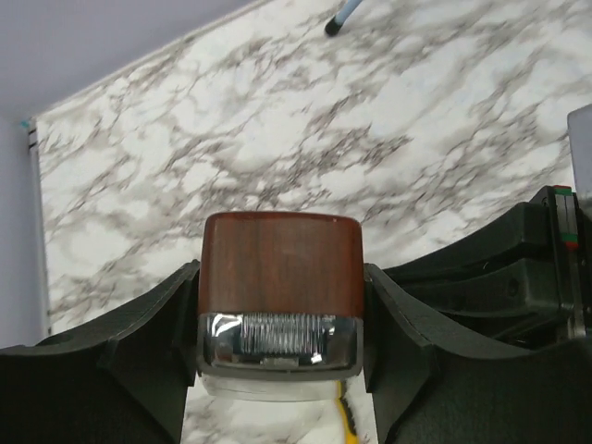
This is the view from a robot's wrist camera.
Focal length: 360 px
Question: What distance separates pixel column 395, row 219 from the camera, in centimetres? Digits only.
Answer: 43.2

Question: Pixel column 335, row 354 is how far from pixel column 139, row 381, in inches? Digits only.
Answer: 2.0

